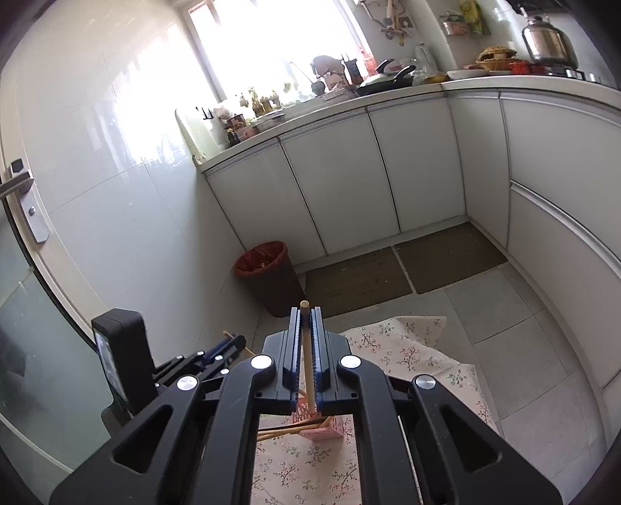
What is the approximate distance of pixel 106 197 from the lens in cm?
49.0

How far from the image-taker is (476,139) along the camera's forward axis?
2.330 ft

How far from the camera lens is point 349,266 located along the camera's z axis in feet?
4.12

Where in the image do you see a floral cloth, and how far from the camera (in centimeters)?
(408,357), 45.5 centimeters

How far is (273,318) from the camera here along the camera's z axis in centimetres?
115.4

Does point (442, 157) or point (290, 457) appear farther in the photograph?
point (442, 157)

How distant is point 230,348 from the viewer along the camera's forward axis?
227 mm

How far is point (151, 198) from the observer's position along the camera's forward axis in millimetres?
683

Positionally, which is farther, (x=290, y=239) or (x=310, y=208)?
(x=290, y=239)

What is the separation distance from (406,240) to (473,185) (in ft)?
1.55

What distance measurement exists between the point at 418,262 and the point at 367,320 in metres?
0.39

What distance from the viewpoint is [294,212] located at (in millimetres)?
1134

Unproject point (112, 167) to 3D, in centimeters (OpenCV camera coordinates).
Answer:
(-59.4, -27.4, 51.6)

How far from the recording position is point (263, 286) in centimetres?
101.5

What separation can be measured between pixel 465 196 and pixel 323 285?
0.90 metres

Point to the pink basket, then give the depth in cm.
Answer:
(322,424), 33.4 cm

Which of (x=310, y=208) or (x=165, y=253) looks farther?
(x=310, y=208)

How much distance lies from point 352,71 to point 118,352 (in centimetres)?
163.2

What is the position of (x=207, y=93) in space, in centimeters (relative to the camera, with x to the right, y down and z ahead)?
(-66.1, -109.4, 122.9)
